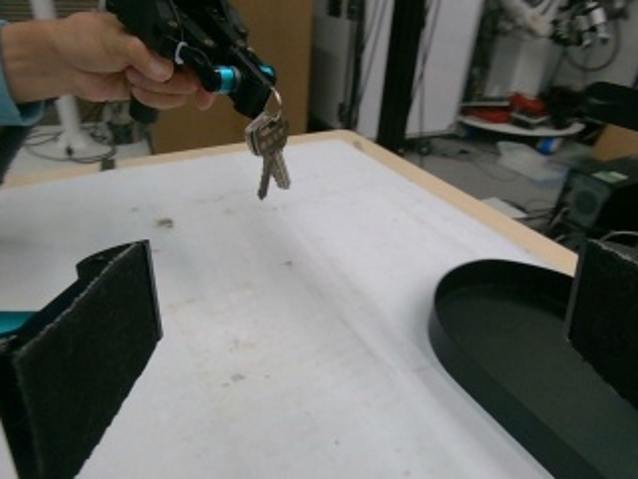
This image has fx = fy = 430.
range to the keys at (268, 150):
0.257m.
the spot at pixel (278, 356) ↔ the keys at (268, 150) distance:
0.157m.
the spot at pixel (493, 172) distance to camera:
2.430m.
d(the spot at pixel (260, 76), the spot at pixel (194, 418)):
0.217m.
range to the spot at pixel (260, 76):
0.252m.
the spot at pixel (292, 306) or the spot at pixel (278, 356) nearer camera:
The spot at pixel (278, 356).
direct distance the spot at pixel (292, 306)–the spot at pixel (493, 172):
2.324m.
